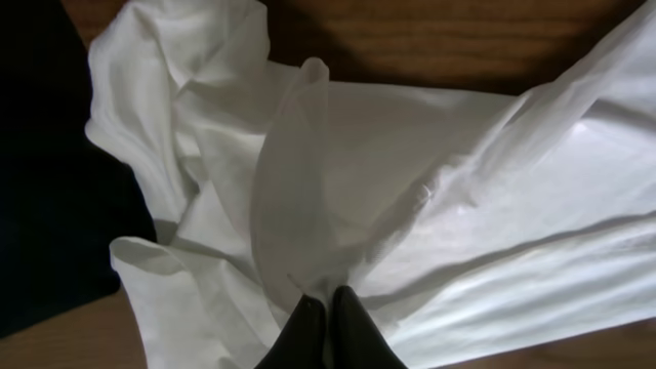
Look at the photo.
Which is closest to the camera between point [560, 49] and point [212, 74]?
That's point [212, 74].

Which is closest to the camera between point [363, 50] and point [450, 281]?
That's point [363, 50].

From the camera, how far is point [489, 117]?
That's 0.224 m.

please estimate depth for point [372, 192]
Its depth is about 0.232 m.

What's the distance to point [605, 36] from the camera position?
The camera is 0.219 m from point [605, 36].

How far is it from point [450, 281] over to point [605, 36]?
It comes to 0.198 m.

